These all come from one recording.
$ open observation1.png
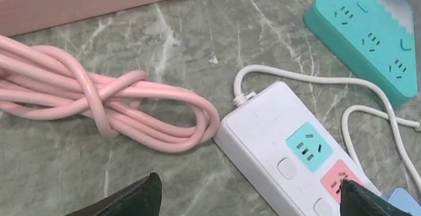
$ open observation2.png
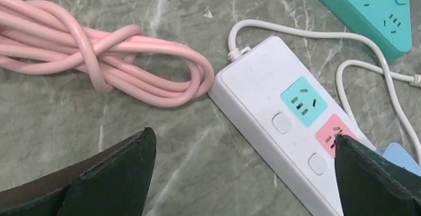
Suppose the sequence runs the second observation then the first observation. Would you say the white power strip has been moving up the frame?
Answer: No.
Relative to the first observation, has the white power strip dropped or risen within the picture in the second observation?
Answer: Risen.
